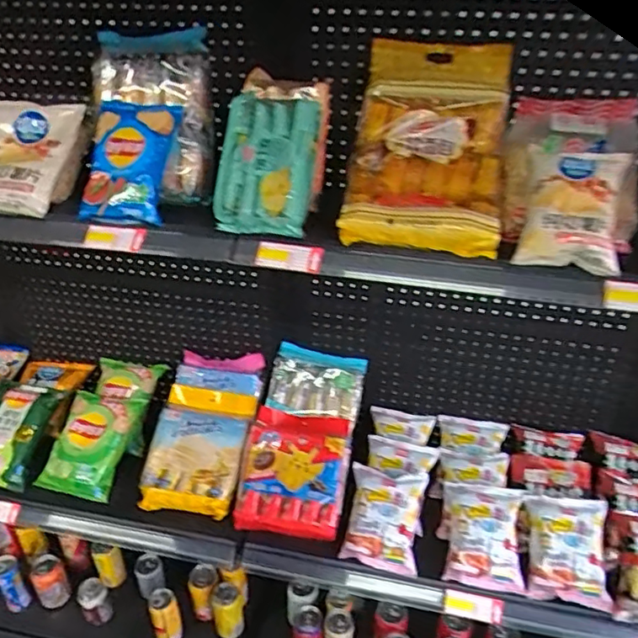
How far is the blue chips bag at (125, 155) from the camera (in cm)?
88.8
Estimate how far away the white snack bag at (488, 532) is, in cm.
101.9
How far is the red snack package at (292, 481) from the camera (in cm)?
111.0
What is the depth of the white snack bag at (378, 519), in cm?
104.4
